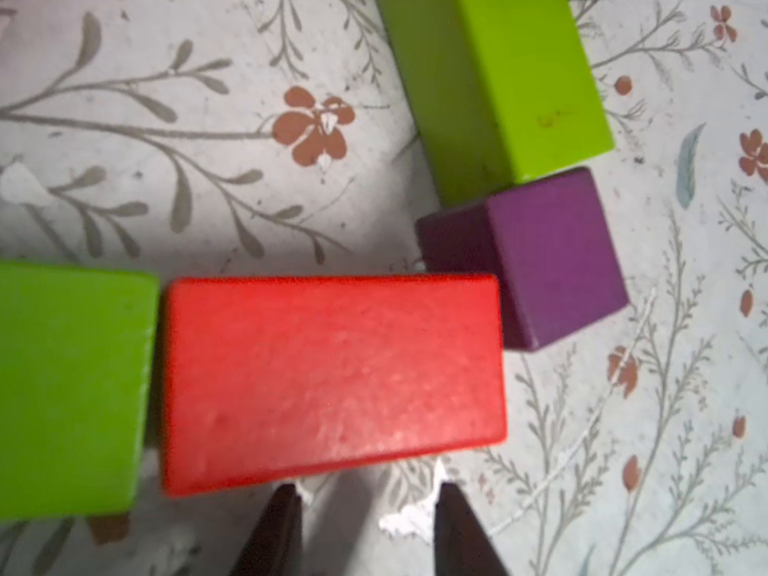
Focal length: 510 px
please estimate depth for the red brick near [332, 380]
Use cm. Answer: Roughly 8.0cm.
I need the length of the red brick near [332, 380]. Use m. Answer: Roughly 0.057m at its longest.
